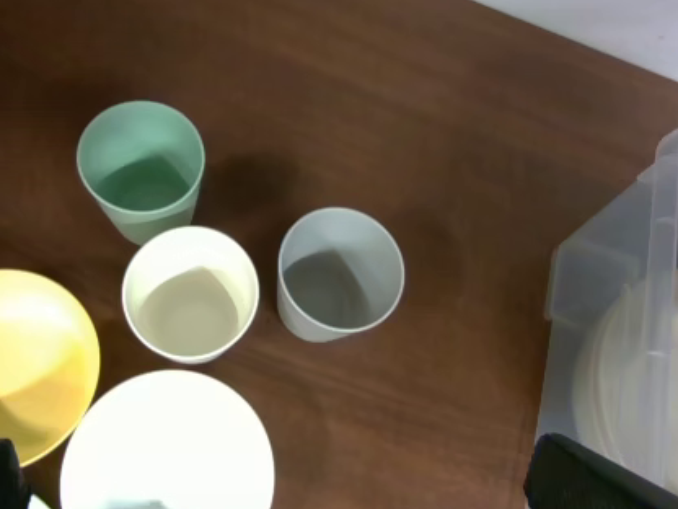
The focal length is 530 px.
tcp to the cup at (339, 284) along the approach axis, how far I'd say 0.283m.
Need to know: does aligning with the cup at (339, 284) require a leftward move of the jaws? no
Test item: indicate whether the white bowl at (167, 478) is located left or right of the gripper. My answer: left.
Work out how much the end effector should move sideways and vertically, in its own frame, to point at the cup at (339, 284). Move 0.043m right and 0.106m down.
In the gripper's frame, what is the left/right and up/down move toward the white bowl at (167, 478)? The gripper should go 0.074m left and 0.194m down.
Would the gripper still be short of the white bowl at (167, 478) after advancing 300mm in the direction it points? no
